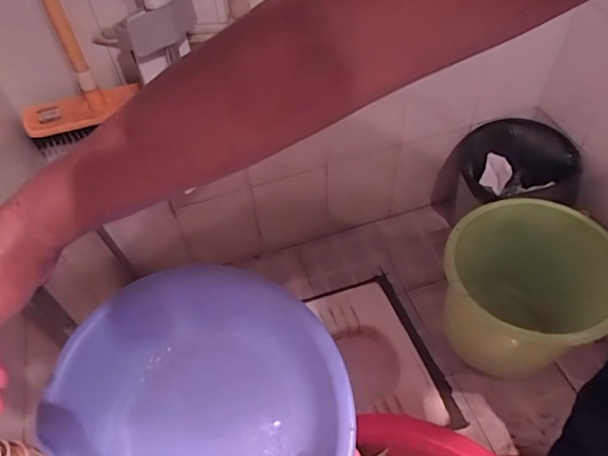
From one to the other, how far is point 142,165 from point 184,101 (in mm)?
47

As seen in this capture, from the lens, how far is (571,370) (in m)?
1.166

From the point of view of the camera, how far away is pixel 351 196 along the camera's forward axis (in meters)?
1.408

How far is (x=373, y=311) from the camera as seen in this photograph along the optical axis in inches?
51.91

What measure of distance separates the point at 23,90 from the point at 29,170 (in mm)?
153

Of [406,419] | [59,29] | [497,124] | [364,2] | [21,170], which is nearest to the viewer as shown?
[364,2]

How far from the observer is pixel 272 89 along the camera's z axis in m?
0.290

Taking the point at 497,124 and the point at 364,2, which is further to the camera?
the point at 497,124

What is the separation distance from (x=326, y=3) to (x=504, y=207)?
0.933 meters

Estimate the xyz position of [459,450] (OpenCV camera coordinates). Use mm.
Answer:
(300, 430, 963)

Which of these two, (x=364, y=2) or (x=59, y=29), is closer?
(x=364, y=2)

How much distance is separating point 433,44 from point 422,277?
1.141 m

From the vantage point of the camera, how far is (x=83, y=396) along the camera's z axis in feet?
1.832

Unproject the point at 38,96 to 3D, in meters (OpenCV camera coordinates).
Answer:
(-0.477, -0.237, 0.847)

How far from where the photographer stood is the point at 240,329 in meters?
0.645

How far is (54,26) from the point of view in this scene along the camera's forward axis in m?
0.771

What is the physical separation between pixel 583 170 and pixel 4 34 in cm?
121.2

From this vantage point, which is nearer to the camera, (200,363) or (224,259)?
(200,363)

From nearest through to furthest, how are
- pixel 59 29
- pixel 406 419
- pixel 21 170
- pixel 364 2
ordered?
pixel 364 2 < pixel 59 29 < pixel 21 170 < pixel 406 419

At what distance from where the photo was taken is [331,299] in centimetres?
132.9

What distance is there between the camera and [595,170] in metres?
1.167

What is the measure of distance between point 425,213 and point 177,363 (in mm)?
1036

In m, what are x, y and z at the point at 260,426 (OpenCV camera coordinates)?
(-0.056, 0.253, 0.617)
